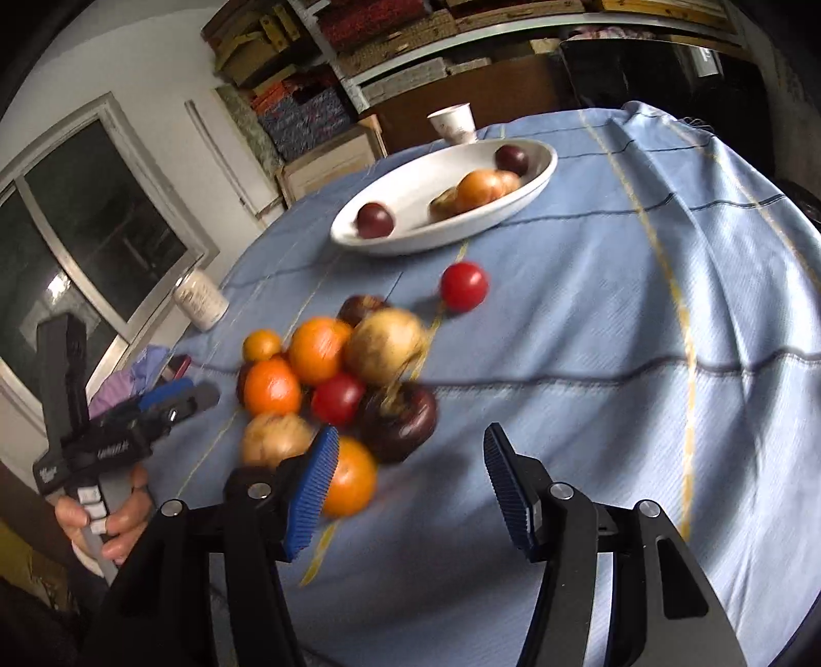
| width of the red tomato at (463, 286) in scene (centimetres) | 3.2 |
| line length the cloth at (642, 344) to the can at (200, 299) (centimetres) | 50.0 |
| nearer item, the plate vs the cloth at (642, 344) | cloth |
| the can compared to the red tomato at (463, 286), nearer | red tomato |
